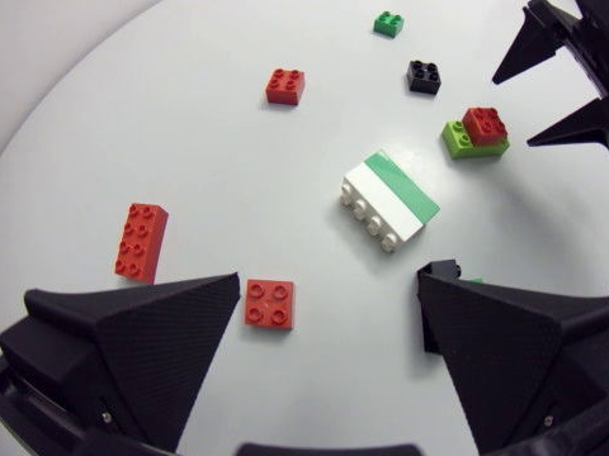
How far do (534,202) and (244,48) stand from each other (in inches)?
14.69

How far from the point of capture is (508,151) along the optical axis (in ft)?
0.769

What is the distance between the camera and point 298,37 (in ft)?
0.999

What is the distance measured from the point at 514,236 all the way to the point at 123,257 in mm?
333

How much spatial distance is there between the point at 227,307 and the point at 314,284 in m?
0.109

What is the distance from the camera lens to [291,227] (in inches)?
8.77

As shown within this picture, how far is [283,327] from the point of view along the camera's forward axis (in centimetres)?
18.3

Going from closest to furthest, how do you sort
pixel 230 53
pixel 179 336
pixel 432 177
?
pixel 179 336 → pixel 432 177 → pixel 230 53

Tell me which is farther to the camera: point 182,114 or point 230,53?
point 230,53

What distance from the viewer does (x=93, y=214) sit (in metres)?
0.240

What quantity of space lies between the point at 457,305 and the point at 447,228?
0.151 meters

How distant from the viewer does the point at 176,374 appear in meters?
0.067

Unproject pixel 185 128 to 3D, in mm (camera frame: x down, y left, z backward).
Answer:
(-99, 123, -264)

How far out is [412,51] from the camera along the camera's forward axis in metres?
0.288

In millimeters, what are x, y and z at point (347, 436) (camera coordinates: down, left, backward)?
(152, -27, -168)

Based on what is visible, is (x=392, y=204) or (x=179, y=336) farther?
(x=392, y=204)

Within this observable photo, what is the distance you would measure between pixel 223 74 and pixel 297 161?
155mm

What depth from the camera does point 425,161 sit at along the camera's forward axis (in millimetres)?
235

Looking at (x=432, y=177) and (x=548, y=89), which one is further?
(x=548, y=89)

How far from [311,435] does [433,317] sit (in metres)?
0.145

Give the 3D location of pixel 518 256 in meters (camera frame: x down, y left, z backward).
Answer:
(0.029, -0.184, -0.199)

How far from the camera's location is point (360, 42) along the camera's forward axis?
29.6 centimetres

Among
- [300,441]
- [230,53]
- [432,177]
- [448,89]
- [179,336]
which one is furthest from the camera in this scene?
[230,53]
